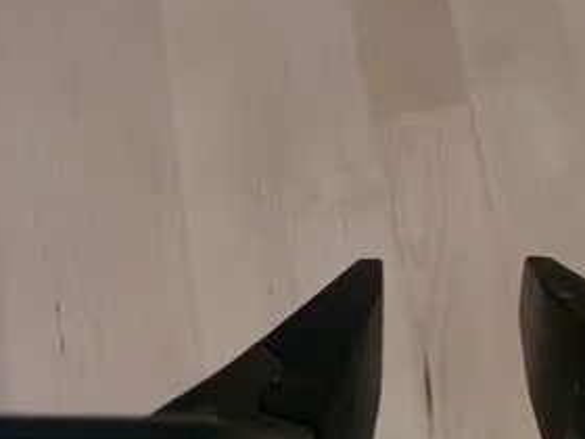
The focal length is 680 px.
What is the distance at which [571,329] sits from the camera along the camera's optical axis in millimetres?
77

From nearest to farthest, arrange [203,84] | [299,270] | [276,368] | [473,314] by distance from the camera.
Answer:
1. [276,368]
2. [473,314]
3. [299,270]
4. [203,84]

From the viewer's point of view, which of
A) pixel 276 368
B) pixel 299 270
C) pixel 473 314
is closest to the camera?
pixel 276 368

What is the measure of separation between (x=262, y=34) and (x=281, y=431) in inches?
11.54

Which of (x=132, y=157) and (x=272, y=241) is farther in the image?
(x=132, y=157)

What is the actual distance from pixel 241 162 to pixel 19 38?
0.136 metres

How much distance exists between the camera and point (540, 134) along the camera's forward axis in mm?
292

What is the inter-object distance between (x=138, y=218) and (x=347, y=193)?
0.100 m

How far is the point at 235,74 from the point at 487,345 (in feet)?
0.568

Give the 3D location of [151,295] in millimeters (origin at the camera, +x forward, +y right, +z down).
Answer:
(326, -63, 35)

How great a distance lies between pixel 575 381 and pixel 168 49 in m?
0.298

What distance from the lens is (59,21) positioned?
0.357 m

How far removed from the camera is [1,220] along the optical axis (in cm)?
34.9

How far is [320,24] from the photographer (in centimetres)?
32.4

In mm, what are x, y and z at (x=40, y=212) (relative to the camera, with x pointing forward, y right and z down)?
(345, -119, -4)

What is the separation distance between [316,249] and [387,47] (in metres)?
0.101

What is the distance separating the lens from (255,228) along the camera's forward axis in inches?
12.52

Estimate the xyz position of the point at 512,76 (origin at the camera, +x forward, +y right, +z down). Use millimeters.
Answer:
(298, 102, -66)

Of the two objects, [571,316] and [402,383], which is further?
[402,383]

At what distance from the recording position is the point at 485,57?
30.3cm

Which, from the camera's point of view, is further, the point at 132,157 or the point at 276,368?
the point at 132,157

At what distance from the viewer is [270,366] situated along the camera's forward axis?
7.2 cm

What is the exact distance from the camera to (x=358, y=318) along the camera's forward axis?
0.272 feet
